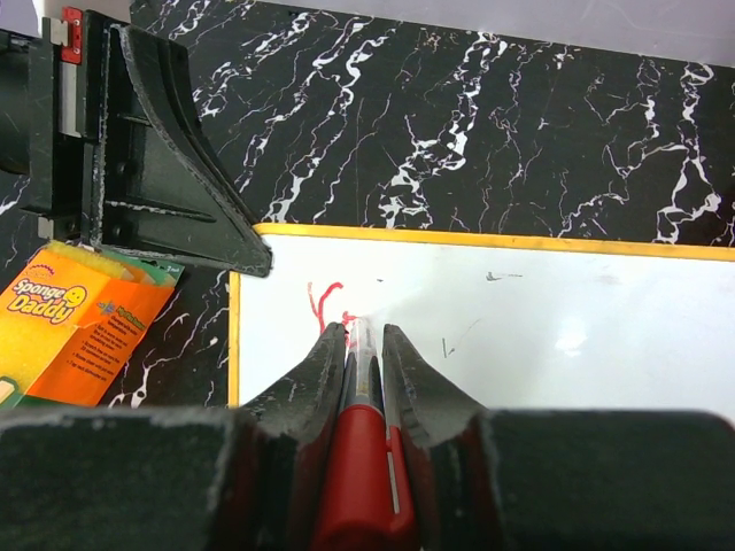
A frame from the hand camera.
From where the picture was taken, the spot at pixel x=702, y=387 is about 193mm away.
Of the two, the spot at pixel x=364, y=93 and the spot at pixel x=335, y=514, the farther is the spot at pixel x=364, y=93.
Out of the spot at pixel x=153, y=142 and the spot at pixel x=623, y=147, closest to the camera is the spot at pixel x=153, y=142.
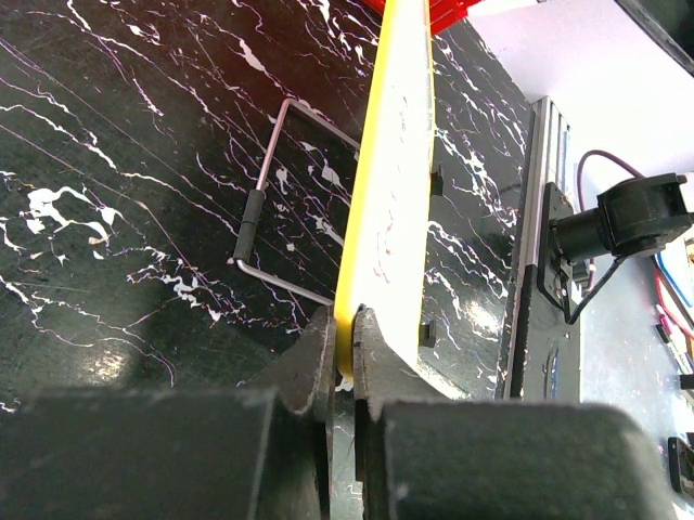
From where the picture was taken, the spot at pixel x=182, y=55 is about 288mm away.
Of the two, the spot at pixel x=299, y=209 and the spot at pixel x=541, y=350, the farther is the spot at pixel x=541, y=350.
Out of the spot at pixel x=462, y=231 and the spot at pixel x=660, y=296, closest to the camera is the spot at pixel x=462, y=231.
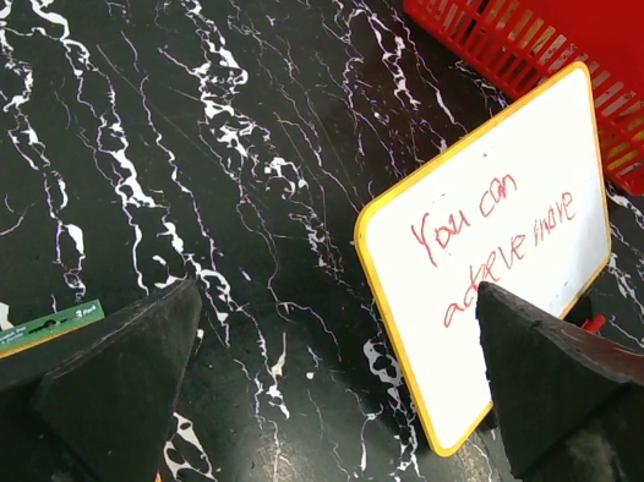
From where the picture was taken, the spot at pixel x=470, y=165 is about 324mm away.
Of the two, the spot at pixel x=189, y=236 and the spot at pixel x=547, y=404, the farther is the spot at pixel x=189, y=236.
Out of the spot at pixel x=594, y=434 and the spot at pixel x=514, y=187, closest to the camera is the spot at pixel x=594, y=434.
